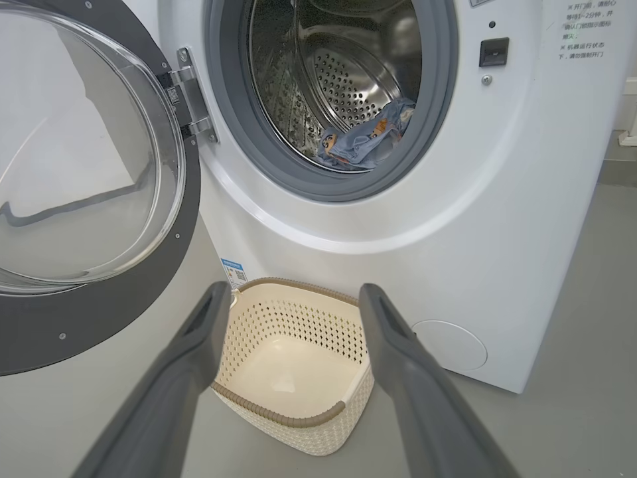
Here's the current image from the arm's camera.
By my estimate, the drum at pixel [352, 73] is 67.6 cm from the camera.
The camera sees the spot at pixel [312, 380] at a depth of 56.5 cm.
Between the spot at pixel [387, 99] and the spot at pixel [94, 425], the one that comes first in depth is the spot at pixel [94, 425].
Comparing the spot at pixel [249, 30] and the spot at pixel [263, 293], the smaller distance from the camera belongs to the spot at pixel [249, 30].
The z-distance from the camera to the spot at pixel [67, 407] is 56.4 cm.
The z-distance from the camera to the spot at pixel [407, 32] is 61.6 cm.
A string stretched from the spot at pixel [67, 407] to the drum at pixel [352, 73] would measure 86.8 cm.
Measured point to point, the spot at pixel [249, 30] and the spot at pixel [387, 99] are 33.2 cm apart.
